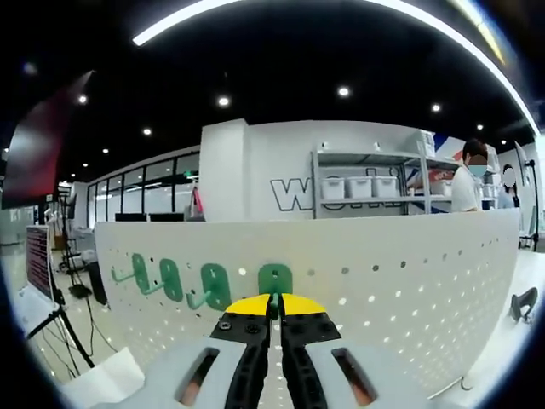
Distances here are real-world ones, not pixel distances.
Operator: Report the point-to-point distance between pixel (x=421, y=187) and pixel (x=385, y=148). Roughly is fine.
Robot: Somewhere around 0.9 m.
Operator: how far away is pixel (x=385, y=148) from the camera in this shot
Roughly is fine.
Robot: 2.4 m or so.
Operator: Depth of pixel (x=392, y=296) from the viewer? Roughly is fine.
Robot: Approximately 0.1 m.
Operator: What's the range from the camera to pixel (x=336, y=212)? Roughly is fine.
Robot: I'd estimate 2.5 m.
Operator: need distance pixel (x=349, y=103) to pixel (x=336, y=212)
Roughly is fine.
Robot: Estimated: 1.8 m.
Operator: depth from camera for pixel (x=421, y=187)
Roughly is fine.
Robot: I'd say 1.9 m.
